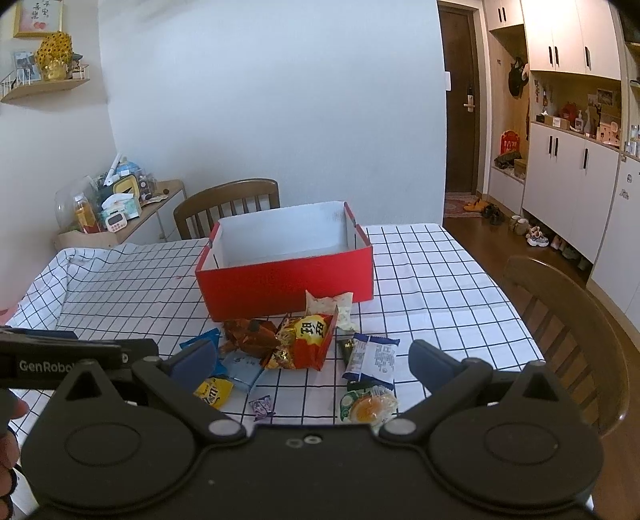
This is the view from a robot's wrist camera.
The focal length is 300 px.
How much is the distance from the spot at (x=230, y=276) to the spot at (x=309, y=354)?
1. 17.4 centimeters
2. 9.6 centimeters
1
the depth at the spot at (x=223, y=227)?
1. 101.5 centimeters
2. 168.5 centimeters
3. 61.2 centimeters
3
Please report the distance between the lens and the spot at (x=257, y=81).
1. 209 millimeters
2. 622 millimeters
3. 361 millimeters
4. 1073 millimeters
4
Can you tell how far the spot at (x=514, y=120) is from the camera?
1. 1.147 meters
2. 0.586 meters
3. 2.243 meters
3
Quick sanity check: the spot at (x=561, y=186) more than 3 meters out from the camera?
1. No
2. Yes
1
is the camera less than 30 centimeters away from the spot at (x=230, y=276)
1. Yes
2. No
2
